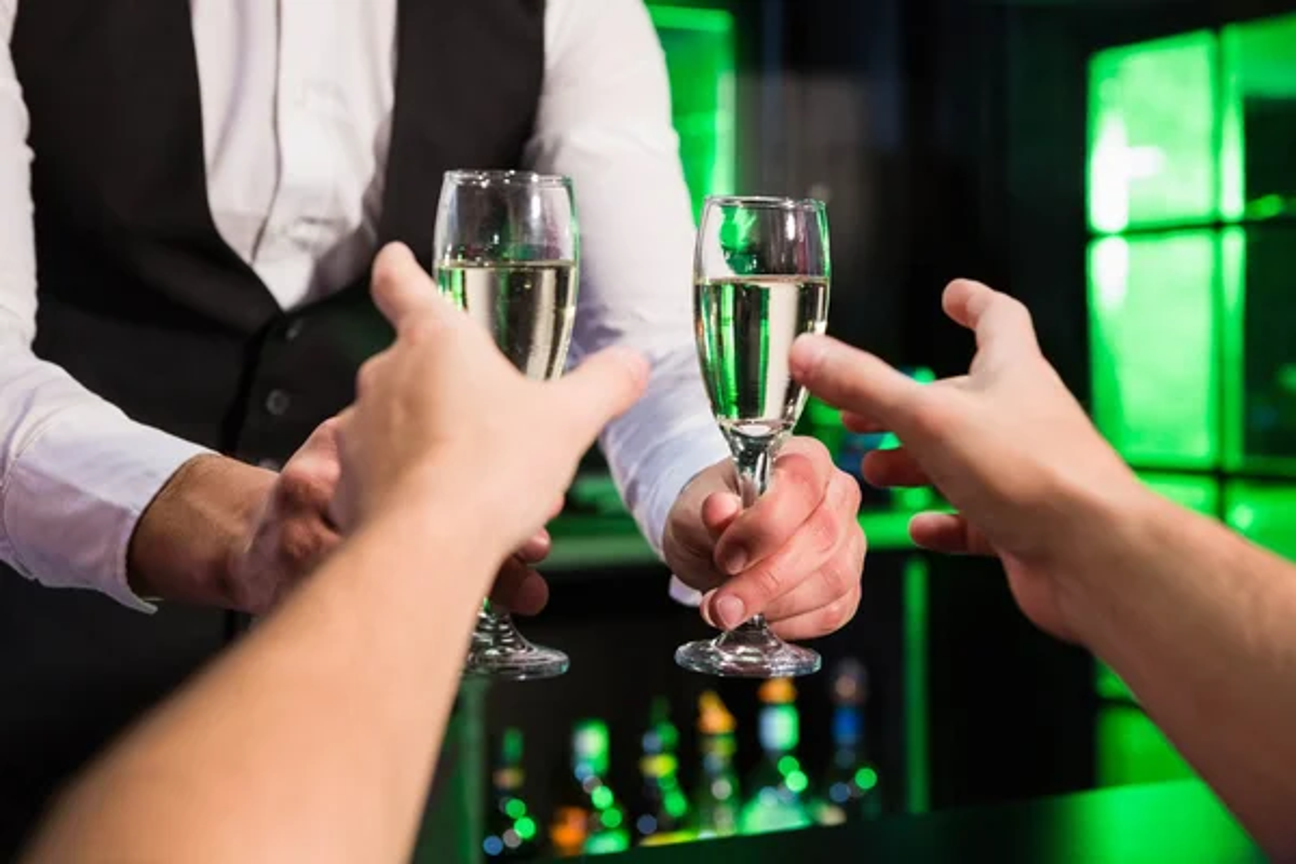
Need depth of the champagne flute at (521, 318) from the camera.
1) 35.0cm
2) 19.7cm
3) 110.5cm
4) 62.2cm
3) 110.5cm

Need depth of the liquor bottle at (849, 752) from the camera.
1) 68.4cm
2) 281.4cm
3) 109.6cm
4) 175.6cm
2) 281.4cm

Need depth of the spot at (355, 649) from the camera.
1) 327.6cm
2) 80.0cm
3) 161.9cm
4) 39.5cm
2) 80.0cm

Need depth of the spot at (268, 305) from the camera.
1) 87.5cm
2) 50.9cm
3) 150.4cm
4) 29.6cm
3) 150.4cm

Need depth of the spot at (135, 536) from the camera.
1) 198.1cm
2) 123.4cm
2) 123.4cm

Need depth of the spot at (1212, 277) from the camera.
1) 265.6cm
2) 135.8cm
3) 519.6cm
1) 265.6cm

